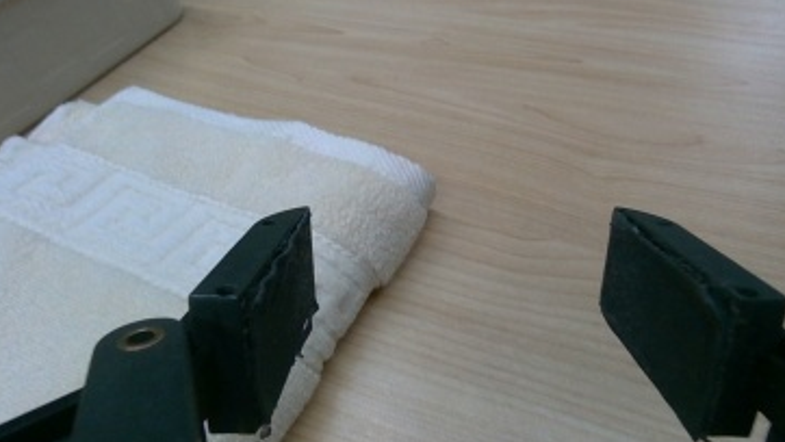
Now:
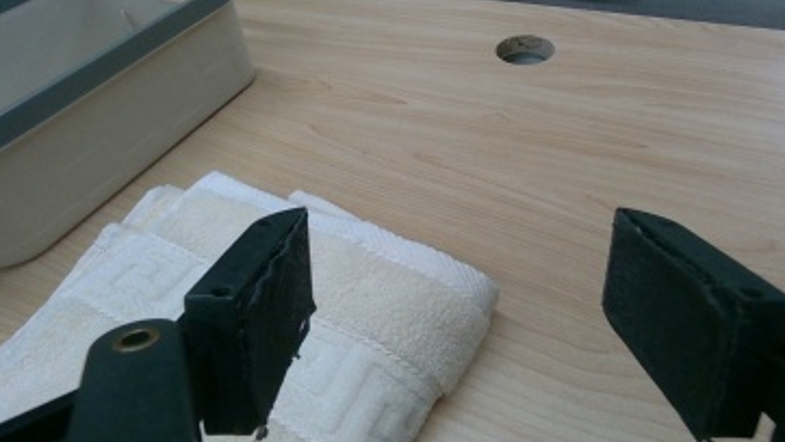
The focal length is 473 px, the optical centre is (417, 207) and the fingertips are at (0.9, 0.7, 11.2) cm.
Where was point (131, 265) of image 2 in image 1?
[36, 173]
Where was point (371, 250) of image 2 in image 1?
[302, 145]
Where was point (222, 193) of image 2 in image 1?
[141, 104]
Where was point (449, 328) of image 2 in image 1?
[384, 213]
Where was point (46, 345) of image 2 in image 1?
out of view
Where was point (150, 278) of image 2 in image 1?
[60, 185]
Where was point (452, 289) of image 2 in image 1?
[385, 177]
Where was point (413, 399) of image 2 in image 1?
[346, 283]
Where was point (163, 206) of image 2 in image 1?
[75, 120]
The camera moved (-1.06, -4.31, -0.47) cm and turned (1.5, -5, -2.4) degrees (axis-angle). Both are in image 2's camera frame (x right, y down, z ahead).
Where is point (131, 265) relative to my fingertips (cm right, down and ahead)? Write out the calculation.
Match in image 1: (36, 173)
Lens distortion: small
Without the rotation = (36, 173) rotated by (-1.5, 5, 2.4) degrees = (102, 173)
Disparity in y = 173 - 265 = -92 px
Pixels from centre = 173 - 207 = -34 px
Depth = (focal length * move down - pixels from centre * move ahead) / disparity = (473 * (-4.31) - (-34) * (-0.47)) / (-92) = (-2038.63 - 15.98) / (-92) = -2054.61 / (-92) = 22.3 cm
Right of the camera ~ -13.6 cm
Down from the camera ~ 2.8 cm
Offset = (right, down, depth) - fingertips = (-13.6, 2.8, 22.3) - (0.9, 0.7, 11.2) = (-14.5, 2.1, 11.1) cm
Between the fingers? no
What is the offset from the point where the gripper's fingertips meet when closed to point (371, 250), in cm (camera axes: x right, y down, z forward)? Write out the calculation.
Match in image 1: (302, 145)
Lens distortion: small
Without the rotation = (302, 145) rotated by (-1.5, 5, 2.4) degrees = (348, 155)
Disparity in y = 155 - 250 = -95 px
Pixels from centre = 155 - 207 = -52 px
Depth = (focal length * move down - pixels from centre * move ahead) / disparity = (473 * (-4.31) - (-52) * (-0.47)) / (-95) = (-2038.63 - 24.44) / (-95) = -2063.07 / (-95) = 21.7 cm
Right of the camera = (x - centre x) * depth / focal length = (371 - 417) * 21.7 / 473 = -2.1 cm
Down from the camera = (y - centre y) * depth / focal length = (250 - 207) * 21.7 / 473 = 2.0 cm
Offset = (right, down, depth) - fingertips = (-2.1, 2.0, 21.7) - (0.9, 0.7, 11.2) = (-3.0, 1.3, 10.5) cm
Between the fingers? no
